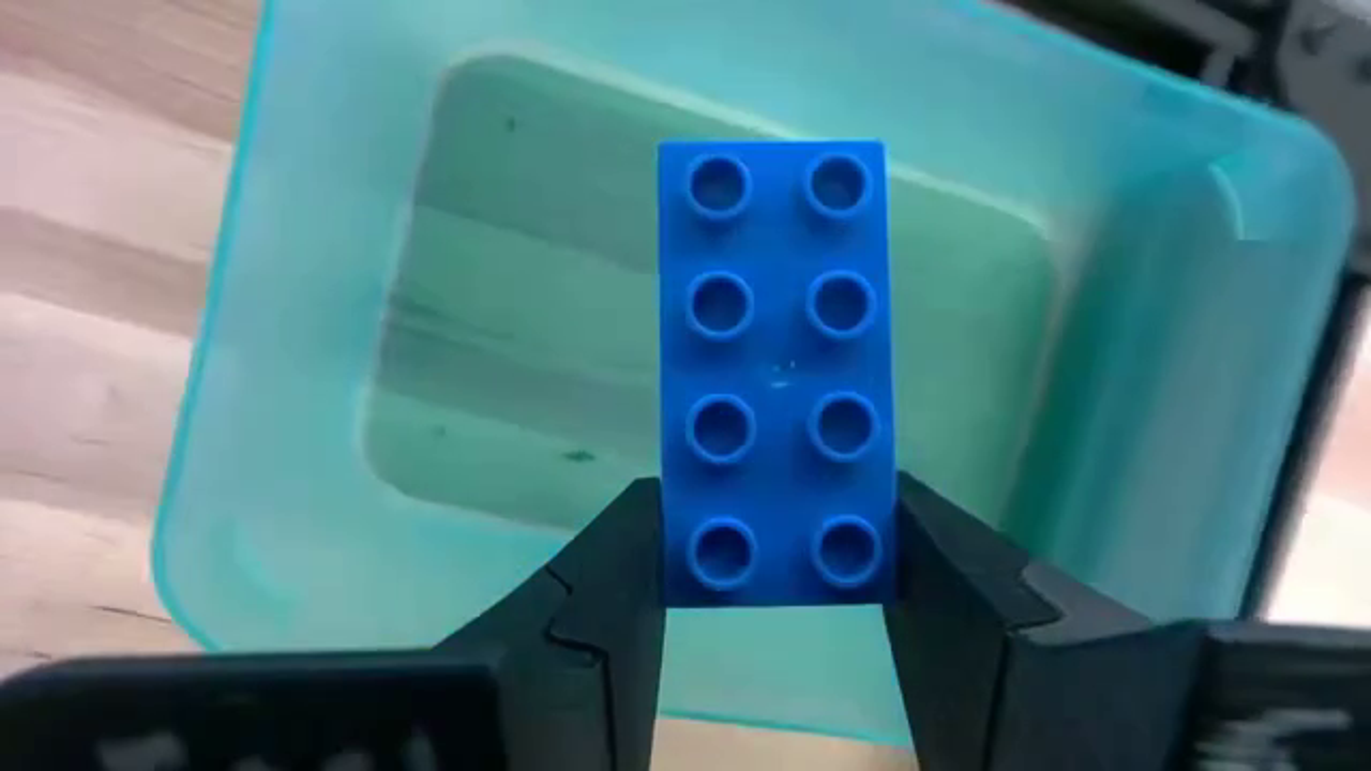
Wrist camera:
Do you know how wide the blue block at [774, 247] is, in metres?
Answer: 0.031 metres
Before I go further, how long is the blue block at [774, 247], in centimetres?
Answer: 6.2 centimetres
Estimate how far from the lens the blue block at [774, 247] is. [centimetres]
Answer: 9.4 centimetres
